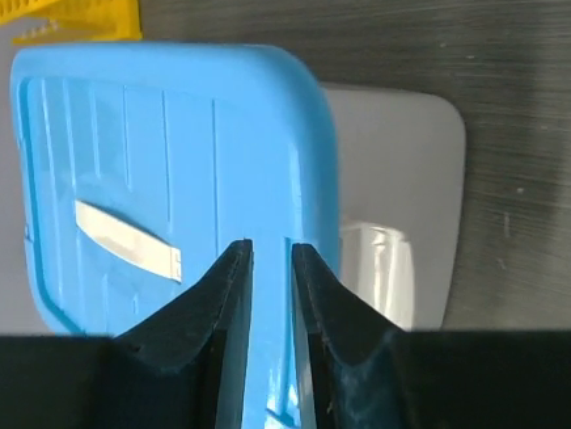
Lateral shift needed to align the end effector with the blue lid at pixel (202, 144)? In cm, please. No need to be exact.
3 cm to the left.

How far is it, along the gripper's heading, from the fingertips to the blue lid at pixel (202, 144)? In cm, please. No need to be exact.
9 cm.

